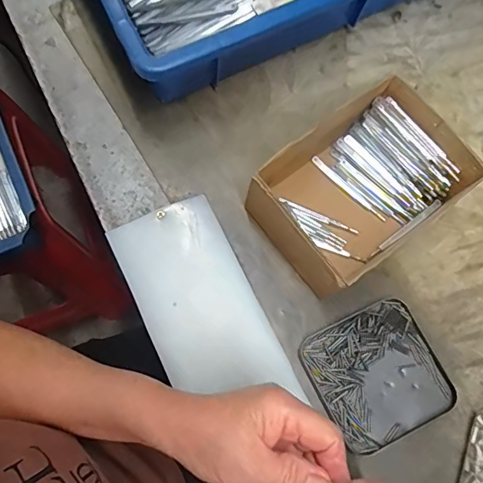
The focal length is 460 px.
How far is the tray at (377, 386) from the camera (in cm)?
38.3
